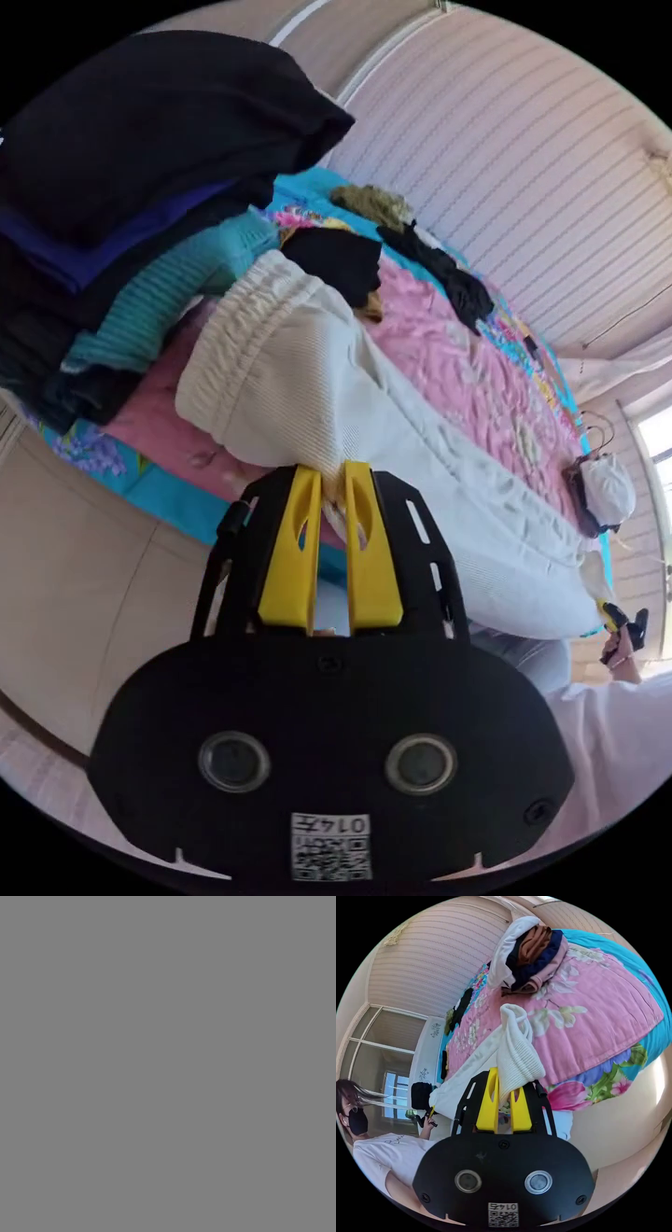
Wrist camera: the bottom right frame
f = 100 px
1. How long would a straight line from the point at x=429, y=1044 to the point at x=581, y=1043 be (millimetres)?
The segment joining the point at x=429, y=1044 and the point at x=581, y=1043 has a length of 2800 millimeters.
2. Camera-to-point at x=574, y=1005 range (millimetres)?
Seen from the camera, the point at x=574, y=1005 lies at a depth of 234 millimeters.
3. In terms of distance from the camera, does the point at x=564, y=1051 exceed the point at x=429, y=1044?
no
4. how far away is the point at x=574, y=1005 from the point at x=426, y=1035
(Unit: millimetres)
A string stretched from the point at x=426, y=1035 to the point at x=574, y=1005 would measure 2925 millimeters.
